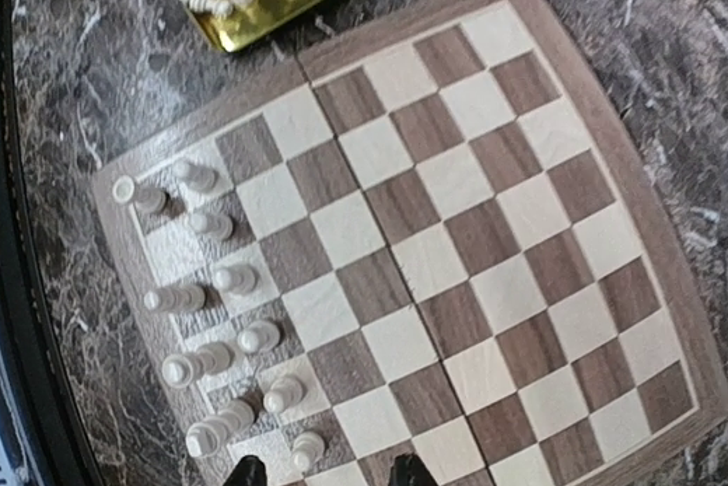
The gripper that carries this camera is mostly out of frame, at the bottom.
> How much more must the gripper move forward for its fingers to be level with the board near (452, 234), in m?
0.143 meters.
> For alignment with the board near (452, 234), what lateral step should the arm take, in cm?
Right: 6.0 centimeters.
